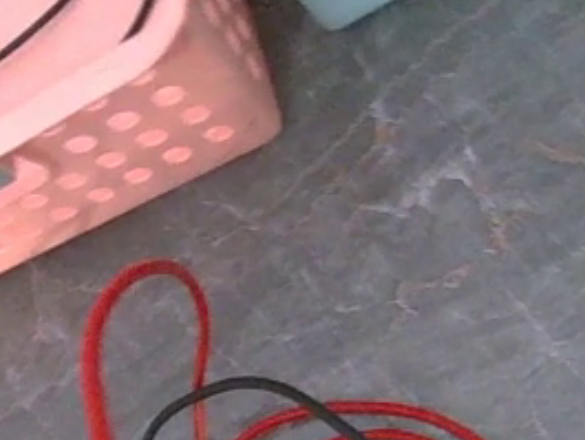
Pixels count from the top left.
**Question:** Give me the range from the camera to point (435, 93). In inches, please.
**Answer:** 10.4 inches

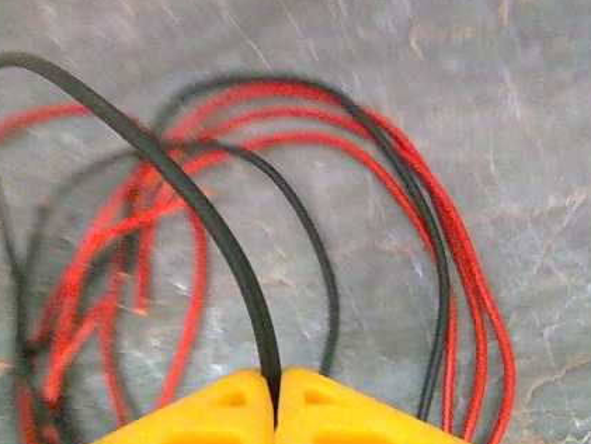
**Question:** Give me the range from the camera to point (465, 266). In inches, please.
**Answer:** 7.2 inches

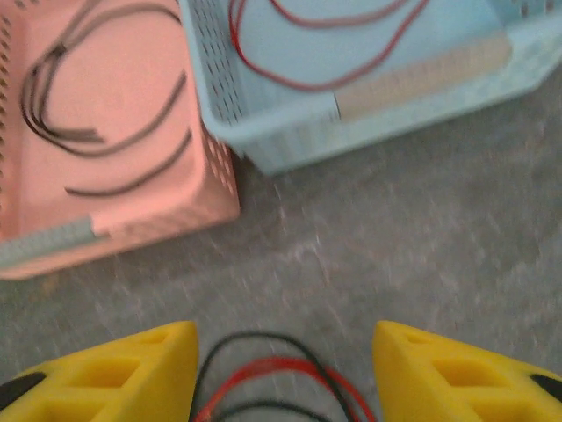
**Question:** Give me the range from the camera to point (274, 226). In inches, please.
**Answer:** 9.5 inches

